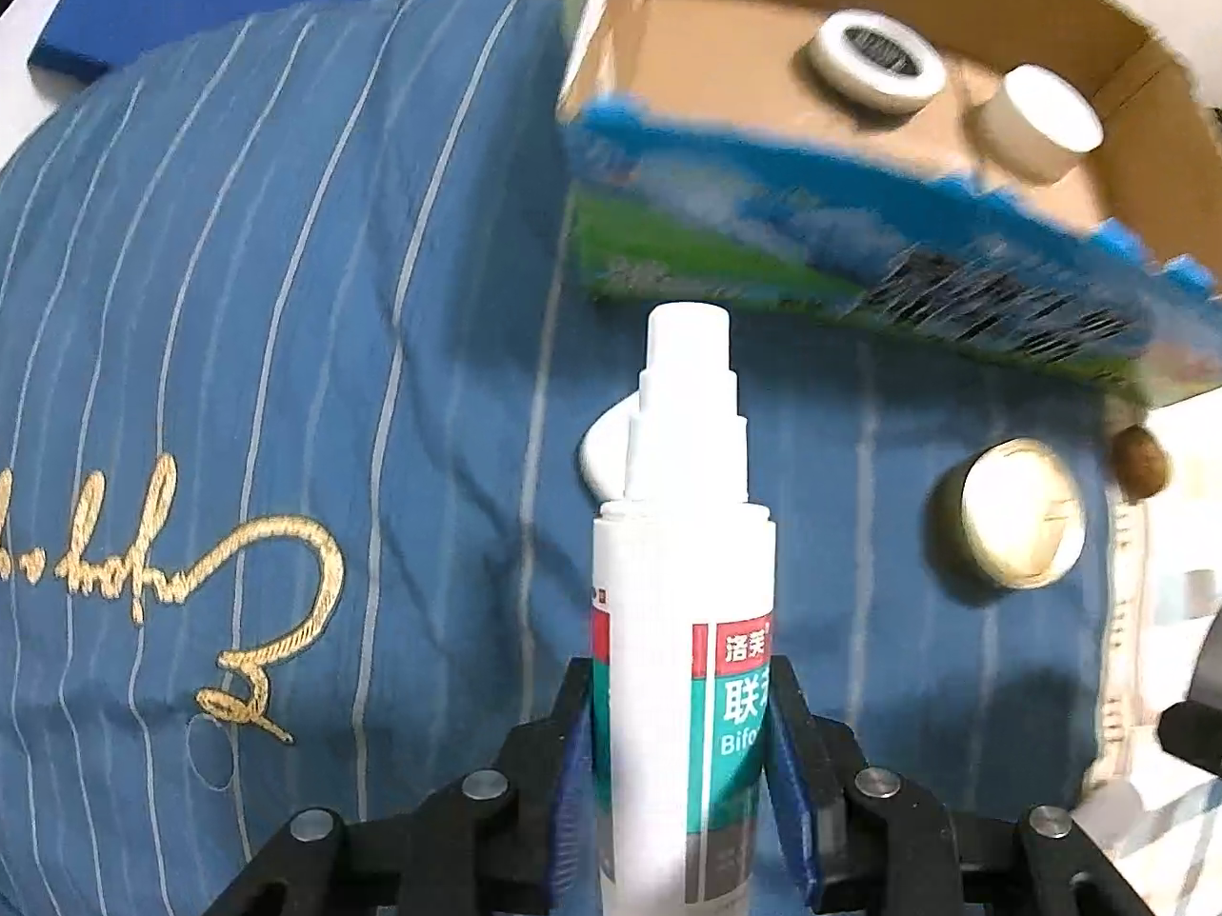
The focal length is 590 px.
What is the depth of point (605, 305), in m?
0.240
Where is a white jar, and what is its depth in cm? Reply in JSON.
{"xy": [1038, 121], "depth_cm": 23.5}
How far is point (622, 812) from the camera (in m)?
0.100
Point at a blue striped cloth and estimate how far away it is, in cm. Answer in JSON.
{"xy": [243, 349], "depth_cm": 21.7}
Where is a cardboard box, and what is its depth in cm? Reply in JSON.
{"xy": [1005, 273], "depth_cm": 19.1}
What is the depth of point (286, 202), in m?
0.223
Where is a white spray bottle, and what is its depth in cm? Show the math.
Location: (683, 711)
Edge pixels: (592, 641), (770, 633)
Span in the image = √((770 − 592)² + (641 − 633)²) = 178 px
Physical span ≈ 3.0 cm
Depth = focal length × physical span ÷ span in the image = 590 × 3.0 ÷ 178 = 9.9 cm
